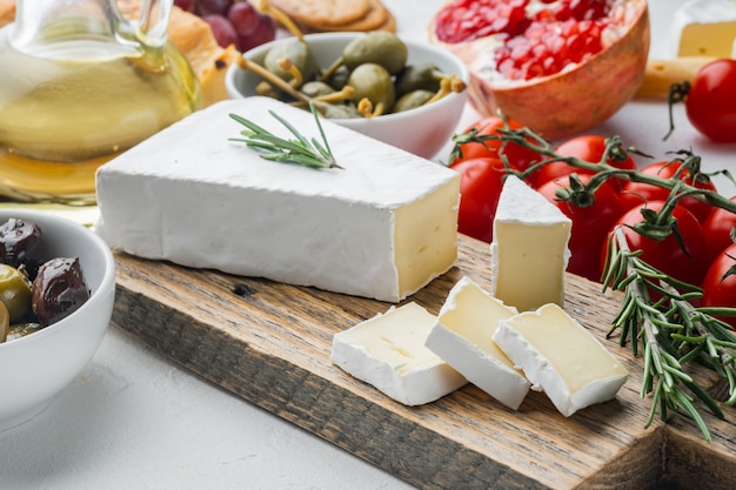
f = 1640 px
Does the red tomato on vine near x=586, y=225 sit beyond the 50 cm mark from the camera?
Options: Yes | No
Yes
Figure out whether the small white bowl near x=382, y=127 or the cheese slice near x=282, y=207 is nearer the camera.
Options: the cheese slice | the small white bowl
the cheese slice
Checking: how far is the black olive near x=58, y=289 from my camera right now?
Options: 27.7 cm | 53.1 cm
53.1 cm
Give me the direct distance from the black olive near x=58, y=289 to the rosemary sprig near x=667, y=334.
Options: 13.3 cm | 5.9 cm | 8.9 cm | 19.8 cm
19.8 cm
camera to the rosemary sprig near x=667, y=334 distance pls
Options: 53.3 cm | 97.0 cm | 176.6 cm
53.3 cm
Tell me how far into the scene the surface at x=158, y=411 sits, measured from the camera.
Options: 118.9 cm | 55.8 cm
55.8 cm
